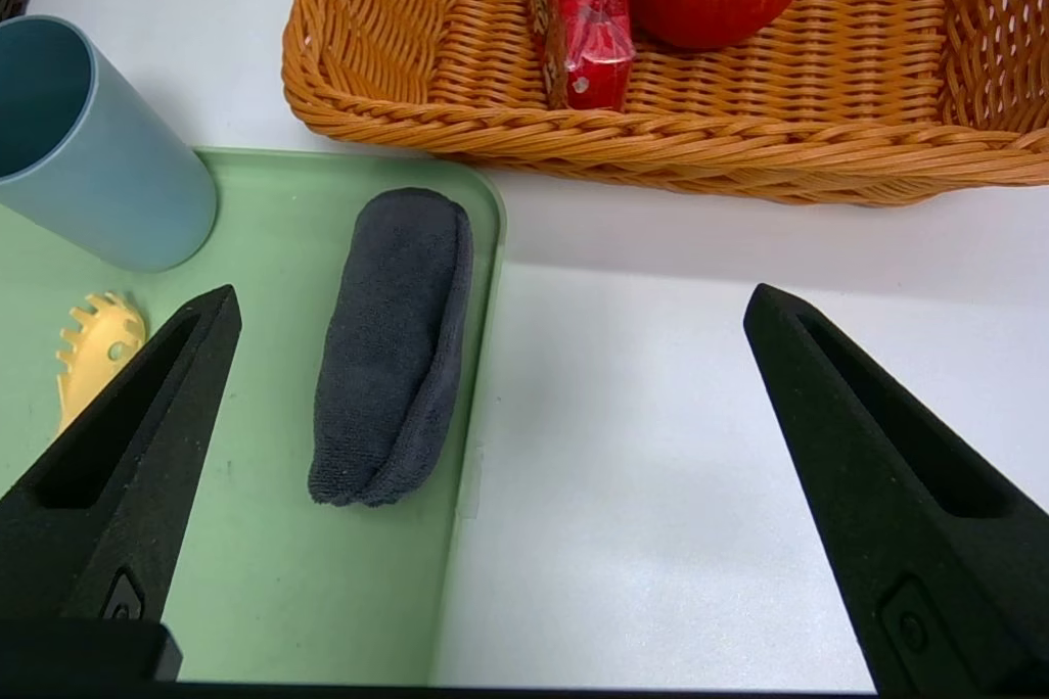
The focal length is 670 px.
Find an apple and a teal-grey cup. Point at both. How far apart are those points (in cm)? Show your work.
Apple: pixel (701, 2), depth ≈ 26.3 cm
Teal-grey cup: pixel (43, 130), depth ≈ 28.8 cm
Difference in the image plane ≈ 28.0 cm
Depth difference = 28.8 − 26.3 = 2.5 cm
Distance = √(difference in the image plane² + depth difference²) = √(28.0² + 2.5²) = 28.1 cm
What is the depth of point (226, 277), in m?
0.33
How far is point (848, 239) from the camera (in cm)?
29.1
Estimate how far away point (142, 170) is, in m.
0.27
